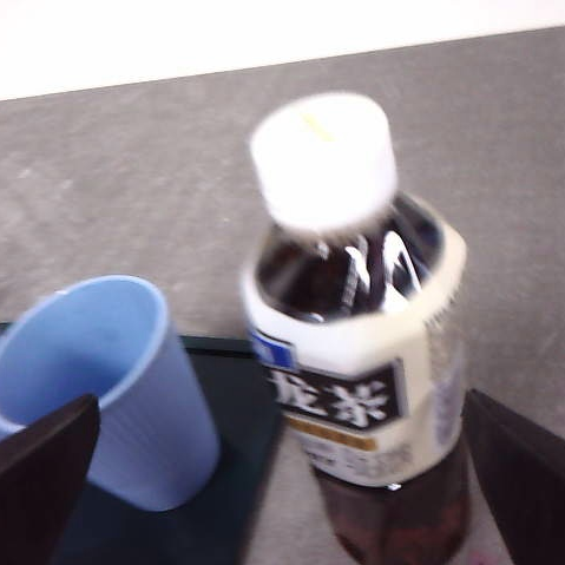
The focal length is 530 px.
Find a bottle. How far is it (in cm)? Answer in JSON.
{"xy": [360, 343], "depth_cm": 12.7}
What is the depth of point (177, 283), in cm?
40.5
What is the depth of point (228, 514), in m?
0.266
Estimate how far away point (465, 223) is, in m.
0.375
